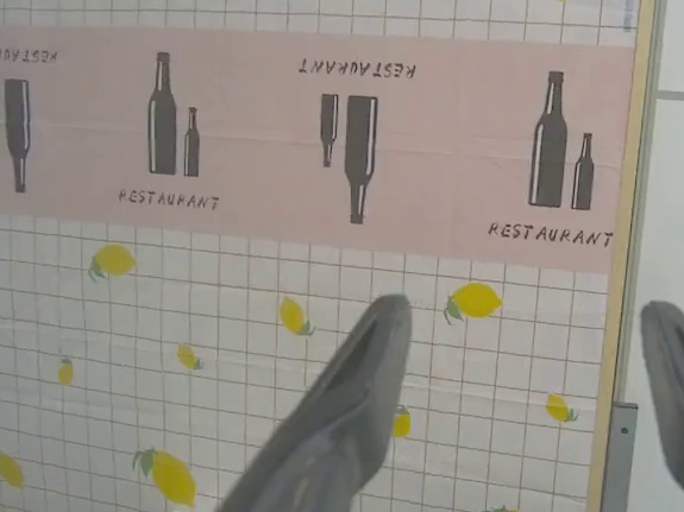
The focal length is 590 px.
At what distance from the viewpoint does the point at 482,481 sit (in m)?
0.86

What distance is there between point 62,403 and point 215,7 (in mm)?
725

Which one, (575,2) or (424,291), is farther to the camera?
(424,291)

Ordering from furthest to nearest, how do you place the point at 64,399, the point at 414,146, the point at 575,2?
the point at 64,399 → the point at 414,146 → the point at 575,2

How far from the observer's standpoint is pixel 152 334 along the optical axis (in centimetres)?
107.5

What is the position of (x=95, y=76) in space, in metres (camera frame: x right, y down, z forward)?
(-0.377, -0.285, 1.061)

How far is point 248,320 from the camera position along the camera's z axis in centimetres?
99.9

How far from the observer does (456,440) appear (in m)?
0.88

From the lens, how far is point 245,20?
947mm

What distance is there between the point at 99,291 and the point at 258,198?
0.34 m

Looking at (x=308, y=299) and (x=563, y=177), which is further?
(x=308, y=299)

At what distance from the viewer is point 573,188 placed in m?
0.77

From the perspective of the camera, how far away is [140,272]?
106.9 cm

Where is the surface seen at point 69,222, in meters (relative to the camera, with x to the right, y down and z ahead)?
(-0.434, -0.054, 1.115)

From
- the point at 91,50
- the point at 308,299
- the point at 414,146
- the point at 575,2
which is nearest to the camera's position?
the point at 575,2

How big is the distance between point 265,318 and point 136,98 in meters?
0.40

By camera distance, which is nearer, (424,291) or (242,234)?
(424,291)

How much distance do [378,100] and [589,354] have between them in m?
0.48

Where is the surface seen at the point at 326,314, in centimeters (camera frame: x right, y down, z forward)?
(-1.9, 9.0, 94.3)

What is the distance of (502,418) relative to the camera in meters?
0.84

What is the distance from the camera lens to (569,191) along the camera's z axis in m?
0.78

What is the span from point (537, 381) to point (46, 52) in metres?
0.94

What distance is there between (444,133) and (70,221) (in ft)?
2.13
